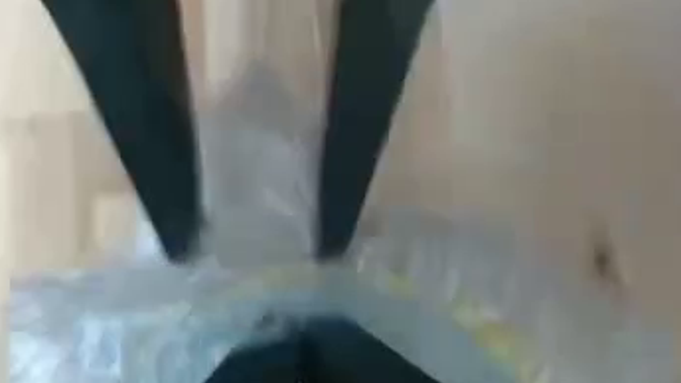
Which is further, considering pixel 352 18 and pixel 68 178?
pixel 68 178

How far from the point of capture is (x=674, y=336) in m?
0.222

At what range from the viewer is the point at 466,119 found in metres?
0.250

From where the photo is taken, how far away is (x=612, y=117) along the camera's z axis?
9.74 inches

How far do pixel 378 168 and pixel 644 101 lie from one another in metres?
0.096

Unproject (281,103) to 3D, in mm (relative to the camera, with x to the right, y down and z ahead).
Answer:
(-24, -34, 252)

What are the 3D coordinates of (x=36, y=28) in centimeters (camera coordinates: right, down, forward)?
(-13.6, -7.4, 27.1)

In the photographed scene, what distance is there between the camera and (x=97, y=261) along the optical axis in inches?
9.16

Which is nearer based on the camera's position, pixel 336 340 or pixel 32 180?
pixel 336 340

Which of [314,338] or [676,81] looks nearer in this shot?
[314,338]

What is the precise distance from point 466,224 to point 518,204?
0.019 meters

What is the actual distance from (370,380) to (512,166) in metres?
0.179

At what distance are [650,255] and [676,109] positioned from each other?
2.15 inches

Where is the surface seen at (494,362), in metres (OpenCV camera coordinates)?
(0.049, 0.056, 0.218)

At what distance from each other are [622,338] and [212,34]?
0.615 feet

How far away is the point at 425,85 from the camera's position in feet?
0.837

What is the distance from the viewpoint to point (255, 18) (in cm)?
26.7

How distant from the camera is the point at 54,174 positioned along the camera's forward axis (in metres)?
0.248

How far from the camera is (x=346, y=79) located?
0.119 meters

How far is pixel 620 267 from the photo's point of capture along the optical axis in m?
0.230
